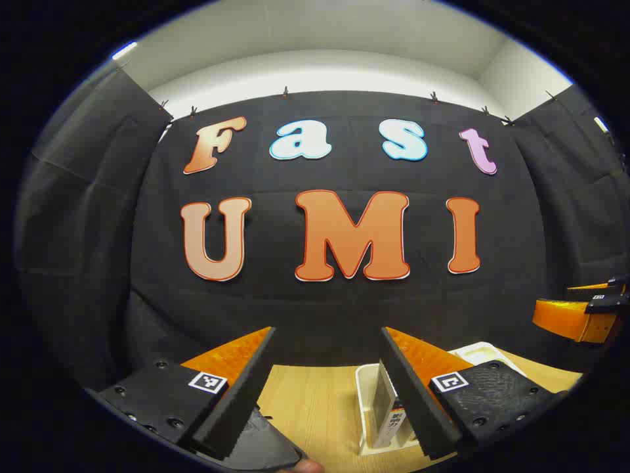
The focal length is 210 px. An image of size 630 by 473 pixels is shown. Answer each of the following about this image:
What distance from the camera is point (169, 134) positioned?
0.74m

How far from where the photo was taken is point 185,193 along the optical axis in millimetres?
712

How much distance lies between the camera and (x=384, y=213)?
2.163ft

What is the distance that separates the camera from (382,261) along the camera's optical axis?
65.0 cm

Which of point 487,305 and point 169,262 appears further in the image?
point 169,262

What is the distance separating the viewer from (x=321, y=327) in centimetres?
66.3

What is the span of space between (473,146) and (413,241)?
531mm

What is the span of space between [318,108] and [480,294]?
1025mm

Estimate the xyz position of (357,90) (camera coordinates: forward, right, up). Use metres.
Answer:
(0.709, 0.181, 0.744)

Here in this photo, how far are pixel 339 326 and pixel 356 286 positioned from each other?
0.568ft

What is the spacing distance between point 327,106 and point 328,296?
2.711 ft

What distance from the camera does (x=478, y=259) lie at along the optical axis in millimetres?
561

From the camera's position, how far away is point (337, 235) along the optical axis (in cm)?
66.9

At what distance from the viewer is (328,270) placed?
0.67 m

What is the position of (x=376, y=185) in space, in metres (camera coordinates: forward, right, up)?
(0.671, 0.206, 0.197)
